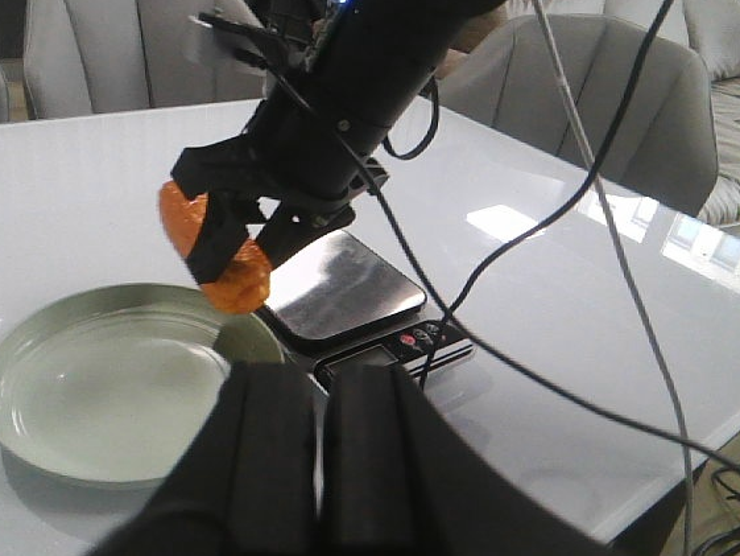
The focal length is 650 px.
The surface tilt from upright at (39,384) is 78°.
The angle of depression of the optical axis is 32°.
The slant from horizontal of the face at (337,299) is 2°.
